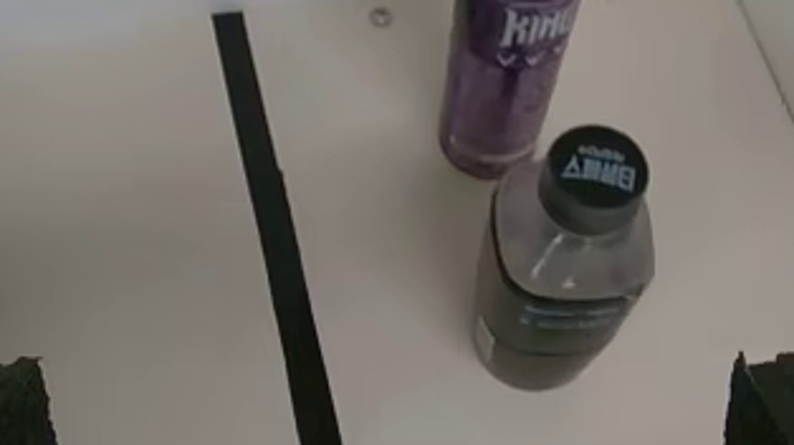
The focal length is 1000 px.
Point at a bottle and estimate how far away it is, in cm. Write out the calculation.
Position in the image: (565, 271)
Endpoints: (484, 252), (653, 263)
Size in the image = √((653 - 484)² + (263 - 252)²) = 169 px
Physical size ≈ 6.9 cm
Depth = focal length · physical size / size in the image = 1000 · 6.9 / 169 = 40.8 cm
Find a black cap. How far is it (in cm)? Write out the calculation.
Position in the image: (592, 183)
Endpoints: (580, 234), (607, 128)
Size in the image = √((607 - 580)² + (234 - 128)²) = 109 px
Physical size ≈ 4.2 cm
Depth = focal length · physical size / size in the image = 1000 · 4.2 / 109 = 38.5 cm
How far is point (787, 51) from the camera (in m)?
0.585
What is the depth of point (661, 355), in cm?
52.2
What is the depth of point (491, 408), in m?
0.502
